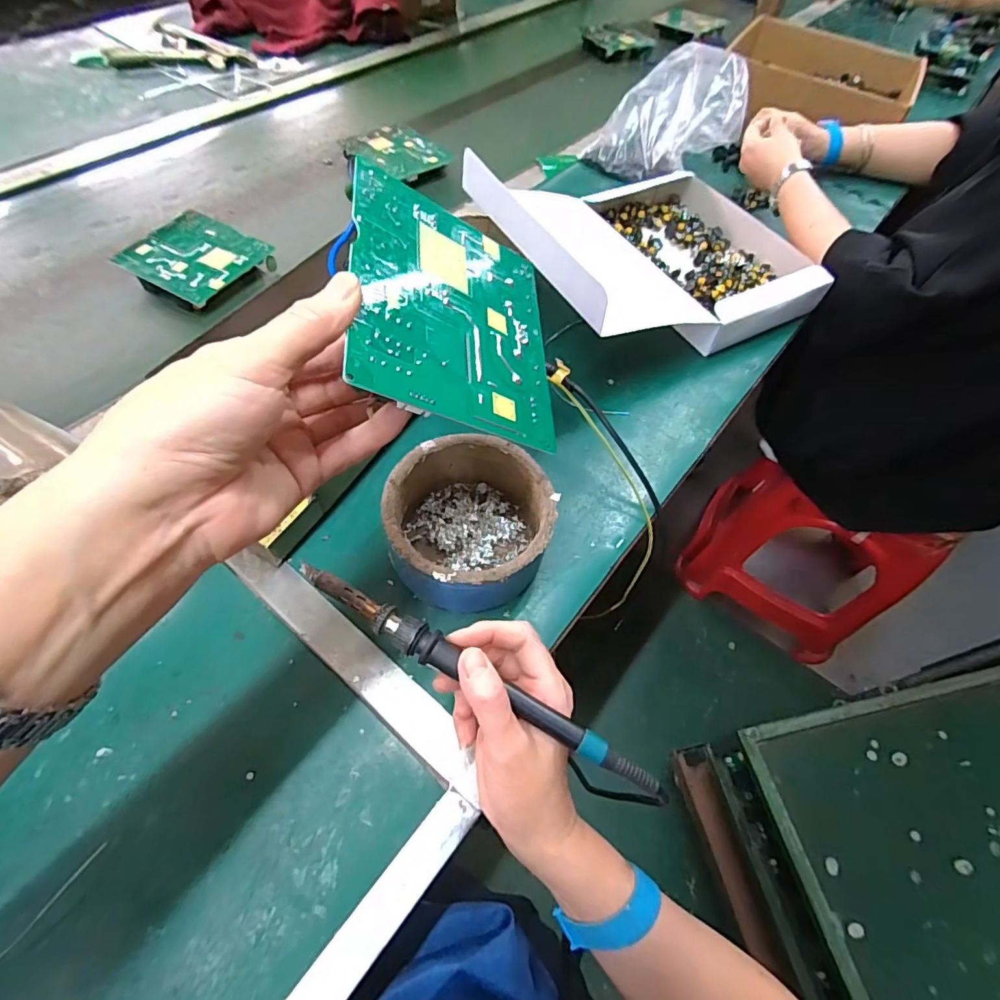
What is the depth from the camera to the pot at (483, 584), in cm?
39.4
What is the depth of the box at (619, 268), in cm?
56.5
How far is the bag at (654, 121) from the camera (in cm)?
74.3
